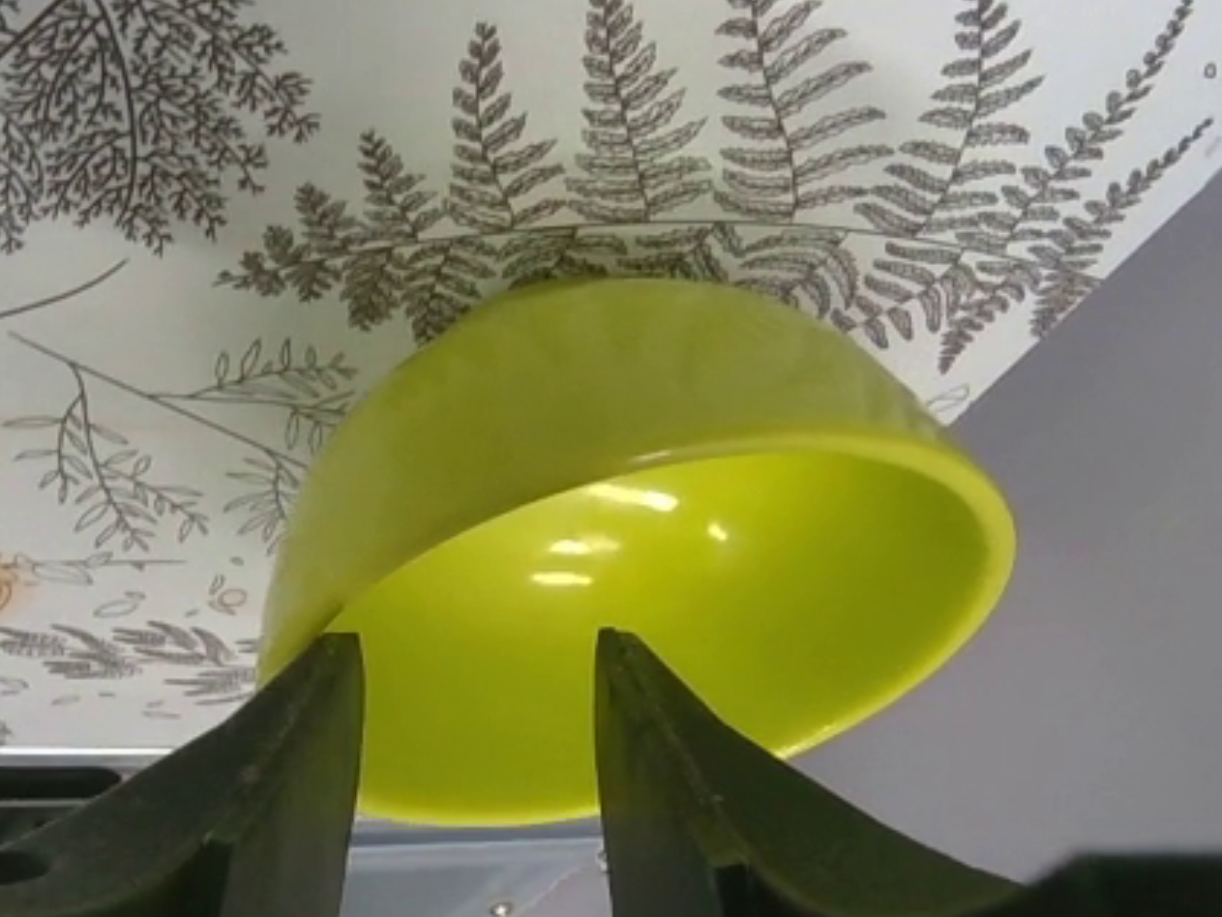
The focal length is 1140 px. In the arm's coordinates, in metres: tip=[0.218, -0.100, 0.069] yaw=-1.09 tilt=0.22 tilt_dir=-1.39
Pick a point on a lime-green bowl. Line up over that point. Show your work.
Lime-green bowl: at (480, 486)
Spot straight below the gripper: (398, 326)
Offset right in the picture ≈ 0.002 m
Offset up in the picture ≈ 0.027 m, after correcting for the viewing angle (in raw pixels, the point is below the landing spot)
Picture right, in the arm's axes = (cos(yaw), sin(yaw)) = (cos(-1.09), sin(-1.09)) = (0.462, -0.887)
Picture up, in the arm's axes = (-sin(yaw), cos(yaw)) = (0.887, 0.462)
Move = offset right · picture right + offset up · picture up = 0.002 · (0.462, -0.887) + 0.027 · (0.887, 0.462) = (0.025, 0.011) m
Target = tip + move = (0.218, -0.100) + (0.025, 0.011) = (0.243, -0.089) m
Distance to move = √(0.025² + 0.011²) = 0.027 m
Lined up already (within 0.02 m)? 0.027 ≥ 0.02, so no
